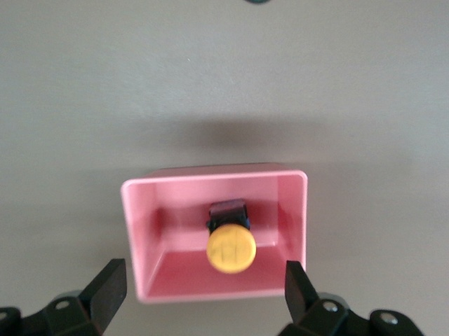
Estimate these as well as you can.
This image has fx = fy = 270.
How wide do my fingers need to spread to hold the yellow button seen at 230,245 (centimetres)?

Just about 3.6 centimeters.

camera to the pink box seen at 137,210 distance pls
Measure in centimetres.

Maybe 22.7 centimeters.

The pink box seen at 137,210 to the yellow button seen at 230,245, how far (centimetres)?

They're about 8.3 centimeters apart.

